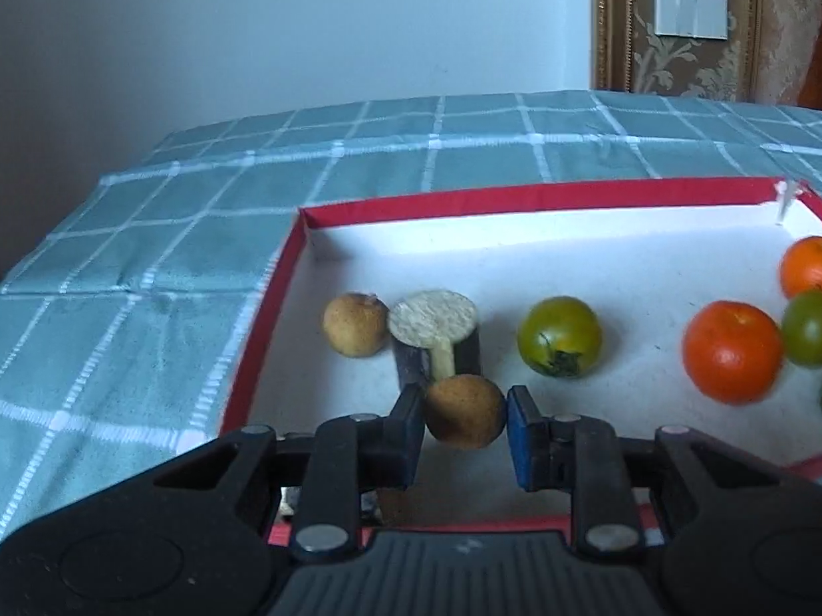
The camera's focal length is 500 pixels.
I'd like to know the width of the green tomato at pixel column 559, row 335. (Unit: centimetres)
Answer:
3.4
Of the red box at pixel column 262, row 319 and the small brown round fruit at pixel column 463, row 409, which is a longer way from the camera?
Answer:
red box
